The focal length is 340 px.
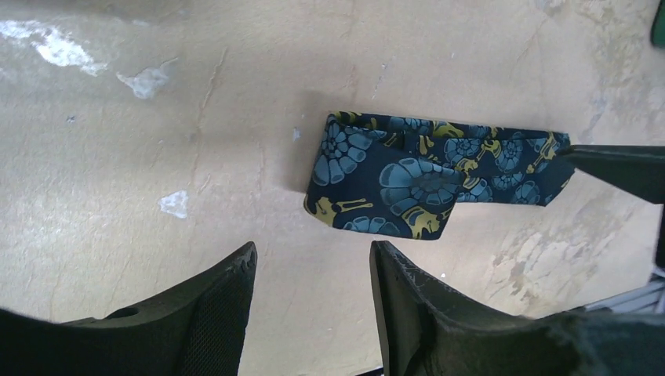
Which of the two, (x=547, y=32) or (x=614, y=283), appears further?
(x=614, y=283)

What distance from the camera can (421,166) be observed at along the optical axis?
0.19 meters

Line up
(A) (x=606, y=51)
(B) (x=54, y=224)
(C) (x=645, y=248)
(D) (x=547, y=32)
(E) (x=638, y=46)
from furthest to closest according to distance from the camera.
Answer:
(C) (x=645, y=248) > (E) (x=638, y=46) > (A) (x=606, y=51) > (D) (x=547, y=32) > (B) (x=54, y=224)

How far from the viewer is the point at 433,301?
83 millimetres

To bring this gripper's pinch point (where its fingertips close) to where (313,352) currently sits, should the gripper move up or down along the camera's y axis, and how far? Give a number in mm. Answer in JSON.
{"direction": "down", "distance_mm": 112}

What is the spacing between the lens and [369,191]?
0.19m

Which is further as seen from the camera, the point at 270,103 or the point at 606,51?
the point at 606,51

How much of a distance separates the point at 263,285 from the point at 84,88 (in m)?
0.16

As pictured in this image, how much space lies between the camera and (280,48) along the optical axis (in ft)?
0.65

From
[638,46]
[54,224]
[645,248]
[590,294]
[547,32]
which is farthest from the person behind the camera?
[645,248]

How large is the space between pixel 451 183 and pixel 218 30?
0.532ft

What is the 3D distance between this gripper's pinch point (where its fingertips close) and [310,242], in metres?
0.10

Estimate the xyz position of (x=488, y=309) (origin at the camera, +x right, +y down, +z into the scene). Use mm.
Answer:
(35, 28, 78)

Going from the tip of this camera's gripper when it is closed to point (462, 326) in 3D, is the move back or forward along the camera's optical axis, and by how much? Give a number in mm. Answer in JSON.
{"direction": "back", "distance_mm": 89}

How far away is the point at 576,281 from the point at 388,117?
42.2cm

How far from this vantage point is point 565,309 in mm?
485

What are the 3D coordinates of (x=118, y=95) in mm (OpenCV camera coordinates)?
(-112, -49, 171)

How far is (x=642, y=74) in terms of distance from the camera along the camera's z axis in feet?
1.26

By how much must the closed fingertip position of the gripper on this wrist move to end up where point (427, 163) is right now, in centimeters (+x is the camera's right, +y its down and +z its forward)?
(6.0, -4.1, 4.6)

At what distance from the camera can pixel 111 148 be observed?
176 mm

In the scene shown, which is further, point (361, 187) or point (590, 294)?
point (590, 294)

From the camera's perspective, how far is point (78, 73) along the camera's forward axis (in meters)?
0.16

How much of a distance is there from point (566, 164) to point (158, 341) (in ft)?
1.27

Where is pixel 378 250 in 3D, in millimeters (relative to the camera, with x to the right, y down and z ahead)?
(17, 24, 139)

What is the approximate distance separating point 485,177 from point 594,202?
0.23 m

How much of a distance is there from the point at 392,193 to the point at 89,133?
164 mm

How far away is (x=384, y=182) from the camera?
0.634 ft
